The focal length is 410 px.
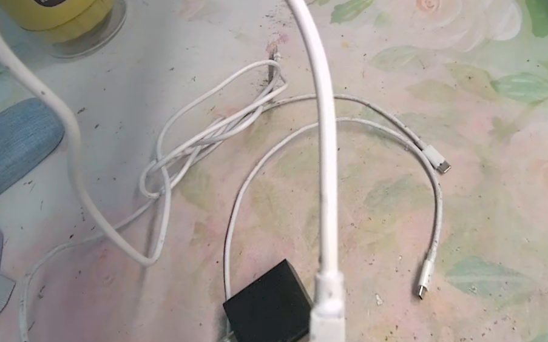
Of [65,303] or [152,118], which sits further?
[152,118]

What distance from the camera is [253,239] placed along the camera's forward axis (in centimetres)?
32.3

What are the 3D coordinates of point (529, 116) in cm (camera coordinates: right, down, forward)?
(20.1, -4.0, 29.5)

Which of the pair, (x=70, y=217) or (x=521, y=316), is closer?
(x=521, y=316)

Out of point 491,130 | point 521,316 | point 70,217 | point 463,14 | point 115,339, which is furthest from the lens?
point 70,217

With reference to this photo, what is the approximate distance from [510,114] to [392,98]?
95 mm

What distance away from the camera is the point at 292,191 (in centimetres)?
32.9

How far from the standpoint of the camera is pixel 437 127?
0.314 meters

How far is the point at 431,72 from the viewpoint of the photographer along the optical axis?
337mm

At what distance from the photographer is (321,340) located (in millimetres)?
89

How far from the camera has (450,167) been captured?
29.8 cm

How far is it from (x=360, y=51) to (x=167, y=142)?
19.4 centimetres

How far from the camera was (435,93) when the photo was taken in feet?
1.071

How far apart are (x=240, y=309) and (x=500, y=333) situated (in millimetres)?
164

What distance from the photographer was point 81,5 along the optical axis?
427mm

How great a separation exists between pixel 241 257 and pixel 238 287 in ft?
0.065

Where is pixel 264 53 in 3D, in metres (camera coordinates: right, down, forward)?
(-0.008, -0.109, 0.400)

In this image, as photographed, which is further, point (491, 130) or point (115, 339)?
point (115, 339)

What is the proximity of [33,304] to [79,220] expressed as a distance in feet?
0.215

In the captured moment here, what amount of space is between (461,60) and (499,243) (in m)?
0.152

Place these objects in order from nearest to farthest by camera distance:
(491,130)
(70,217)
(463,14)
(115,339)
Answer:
(491,130)
(115,339)
(463,14)
(70,217)

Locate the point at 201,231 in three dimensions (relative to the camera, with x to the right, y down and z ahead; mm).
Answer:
(-54, 43, 339)

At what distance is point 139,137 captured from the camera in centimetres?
40.0
